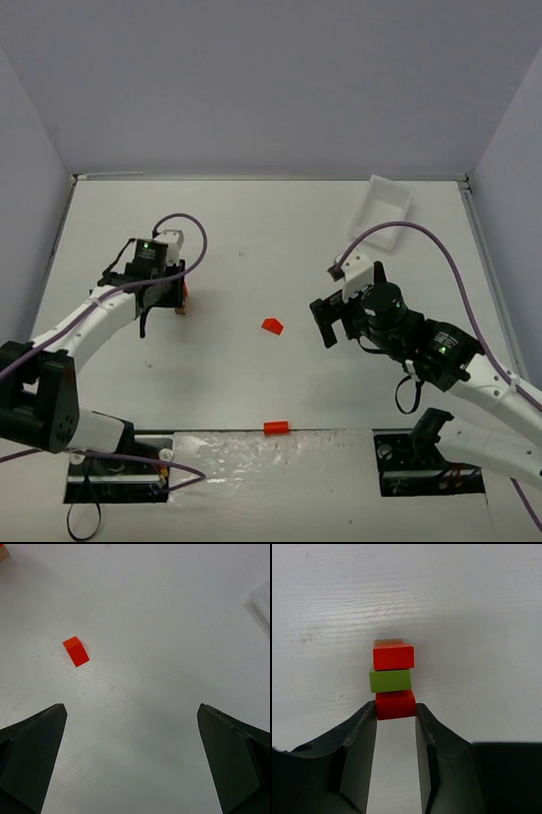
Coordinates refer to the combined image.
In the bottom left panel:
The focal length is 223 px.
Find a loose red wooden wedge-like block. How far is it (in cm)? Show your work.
Position in the image: (75, 651)
Edges: (69, 638), (83, 663)
Size in pixels = √((83 − 69)² + (663 − 638)²) = 29 px
True size ≈ 4.5 cm
Distance = focal length × true size ÷ size in pixels = 223 × 4.5 ÷ 29 = 34.6 cm
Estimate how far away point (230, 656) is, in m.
0.386
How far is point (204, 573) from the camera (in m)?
0.416
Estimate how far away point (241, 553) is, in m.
0.434
